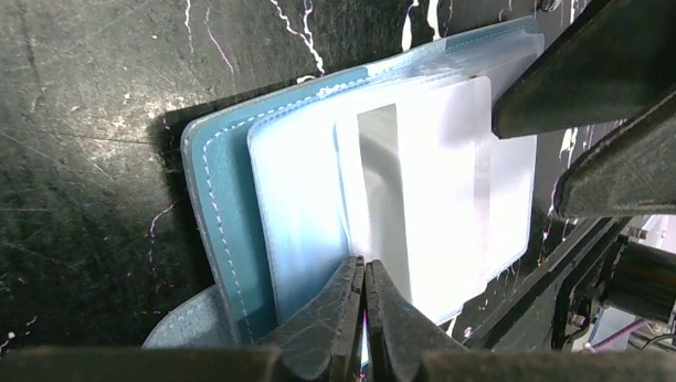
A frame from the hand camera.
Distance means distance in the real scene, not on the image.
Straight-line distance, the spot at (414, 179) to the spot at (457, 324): 0.111 m.
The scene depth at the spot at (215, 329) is 0.118 m.
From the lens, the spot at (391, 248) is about 0.148 m away.
